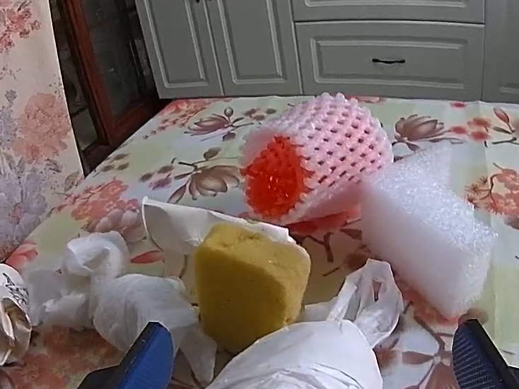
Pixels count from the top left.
- Would the white foam block at [435, 243] have to move leftward in the image to sit directly above or below the yellow sponge?
Options: yes | no
- yes
- From the camera's view, which side of the yellow sponge should I push, left or right, to slide it toward the white foam block at [435, 243]?
Options: left | right
- left
